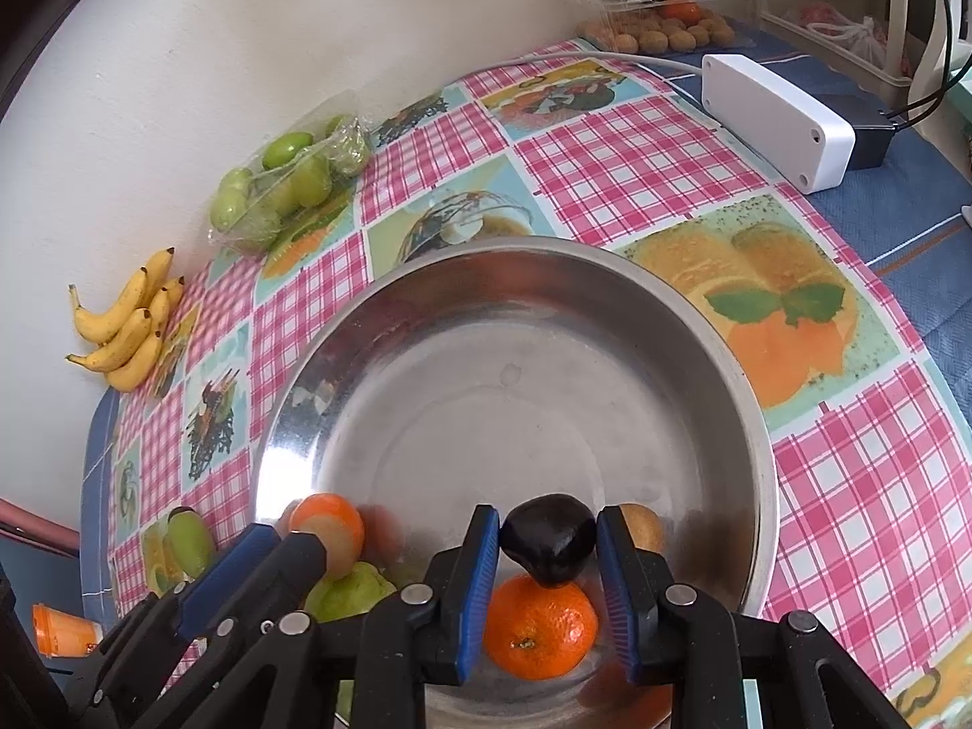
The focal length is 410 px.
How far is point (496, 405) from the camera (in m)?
0.18
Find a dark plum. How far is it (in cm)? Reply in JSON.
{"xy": [548, 538], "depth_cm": 11.5}
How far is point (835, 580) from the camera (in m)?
0.12
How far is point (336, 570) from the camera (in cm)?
15.0
